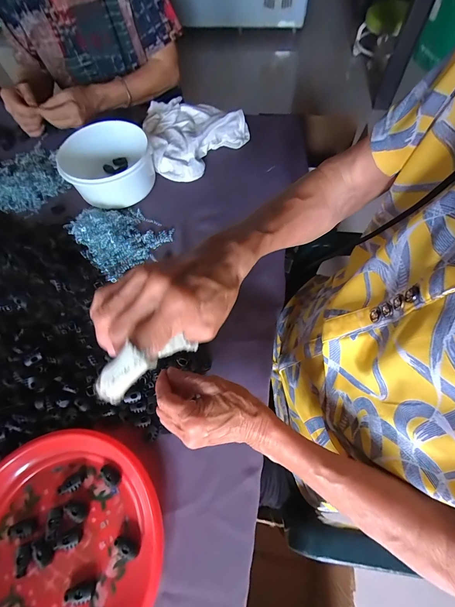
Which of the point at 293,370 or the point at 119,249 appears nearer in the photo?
the point at 293,370

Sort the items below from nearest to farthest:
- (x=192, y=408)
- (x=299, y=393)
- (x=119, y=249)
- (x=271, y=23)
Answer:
(x=192, y=408)
(x=299, y=393)
(x=119, y=249)
(x=271, y=23)

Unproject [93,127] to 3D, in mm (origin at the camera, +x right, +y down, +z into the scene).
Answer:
(-251, -328, 532)

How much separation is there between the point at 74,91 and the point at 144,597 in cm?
80.0

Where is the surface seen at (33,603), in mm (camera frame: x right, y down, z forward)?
(-203, 313, 298)

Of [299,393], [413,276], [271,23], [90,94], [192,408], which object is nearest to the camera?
[413,276]

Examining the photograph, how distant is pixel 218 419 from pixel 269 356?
0.530 ft

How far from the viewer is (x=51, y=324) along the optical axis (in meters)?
0.41

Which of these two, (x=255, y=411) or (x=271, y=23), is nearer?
(x=255, y=411)

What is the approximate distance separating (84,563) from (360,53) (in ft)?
8.14

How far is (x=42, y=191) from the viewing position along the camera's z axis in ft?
1.82

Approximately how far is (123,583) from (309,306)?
39.8 centimetres

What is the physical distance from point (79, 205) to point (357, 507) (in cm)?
62.4

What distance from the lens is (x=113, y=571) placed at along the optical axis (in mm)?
303

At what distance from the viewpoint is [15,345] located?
1.289 feet

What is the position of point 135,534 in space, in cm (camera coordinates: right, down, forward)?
(-10.1, 25.4, 31.3)

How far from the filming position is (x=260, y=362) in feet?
1.33

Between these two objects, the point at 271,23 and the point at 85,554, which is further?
the point at 271,23

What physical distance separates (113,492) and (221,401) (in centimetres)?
19.0

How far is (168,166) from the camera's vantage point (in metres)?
0.57

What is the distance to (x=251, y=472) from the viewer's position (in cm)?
33.8

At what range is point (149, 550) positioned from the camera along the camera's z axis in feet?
0.99

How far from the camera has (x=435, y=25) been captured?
56.24 inches
